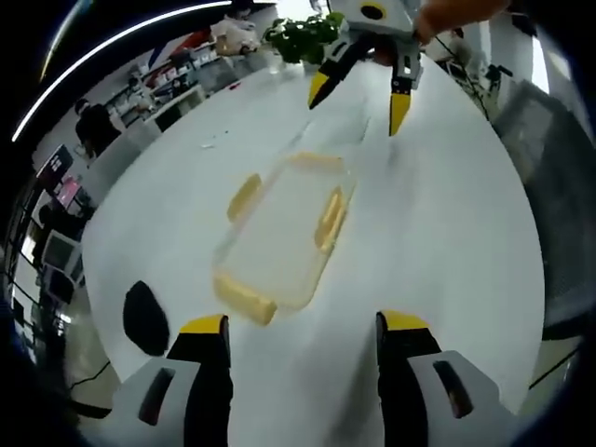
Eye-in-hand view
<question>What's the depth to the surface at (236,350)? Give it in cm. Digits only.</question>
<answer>13.8</answer>
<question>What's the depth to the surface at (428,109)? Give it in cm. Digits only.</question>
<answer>30.1</answer>
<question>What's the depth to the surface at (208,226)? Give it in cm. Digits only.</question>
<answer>23.0</answer>
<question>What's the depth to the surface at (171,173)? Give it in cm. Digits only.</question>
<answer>35.9</answer>
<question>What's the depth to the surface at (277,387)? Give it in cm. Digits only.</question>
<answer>11.5</answer>
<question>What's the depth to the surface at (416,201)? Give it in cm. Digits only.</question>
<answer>18.5</answer>
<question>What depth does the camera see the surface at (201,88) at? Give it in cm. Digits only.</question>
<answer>222.7</answer>
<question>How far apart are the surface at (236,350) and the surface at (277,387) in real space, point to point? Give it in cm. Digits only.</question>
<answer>4.8</answer>
